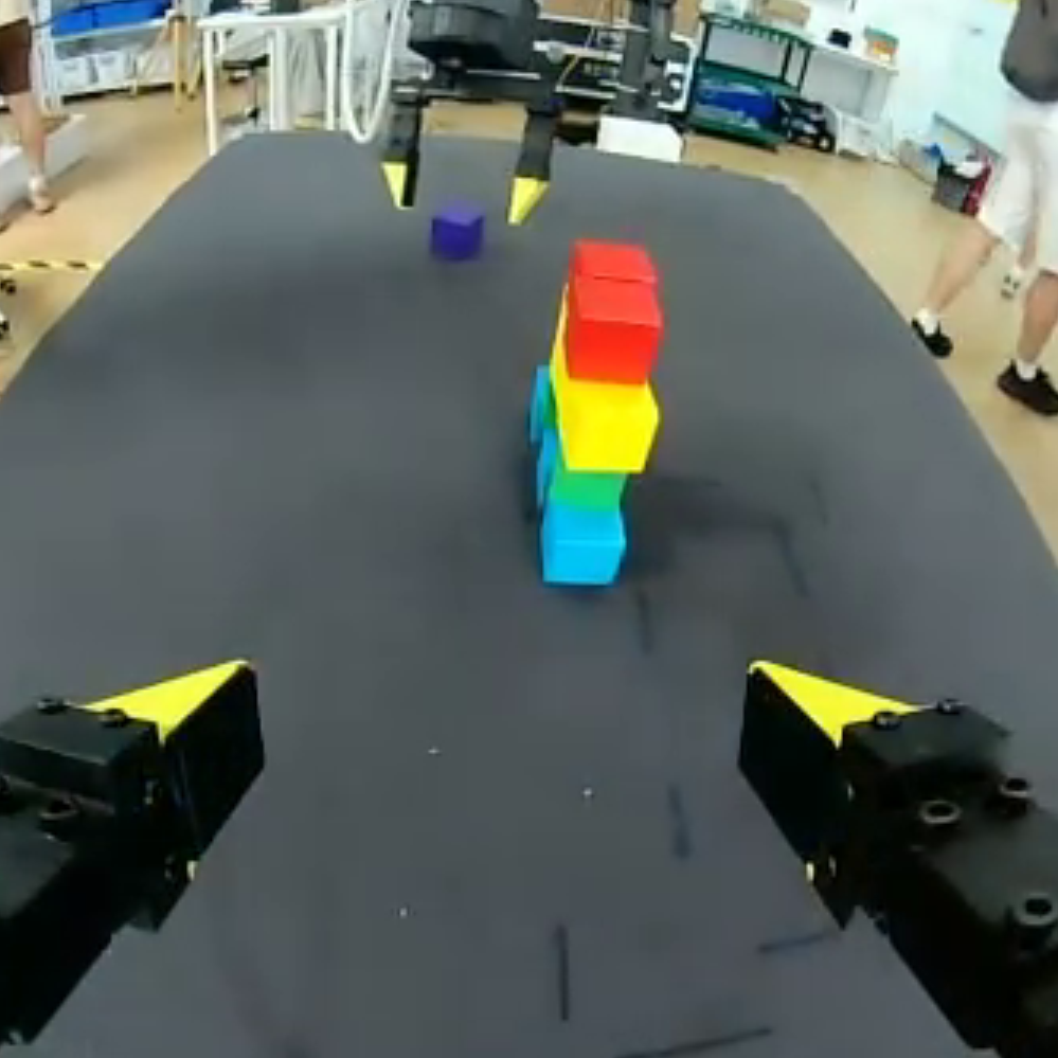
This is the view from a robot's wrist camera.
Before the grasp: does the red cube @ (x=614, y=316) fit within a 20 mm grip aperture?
no

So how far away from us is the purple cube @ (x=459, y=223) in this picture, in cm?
approx. 48.2 cm

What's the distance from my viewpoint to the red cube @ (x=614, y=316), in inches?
approx. 9.4 in

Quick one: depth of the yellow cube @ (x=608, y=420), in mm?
approx. 250 mm

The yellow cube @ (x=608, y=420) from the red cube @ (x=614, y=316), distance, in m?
approx. 0.039 m

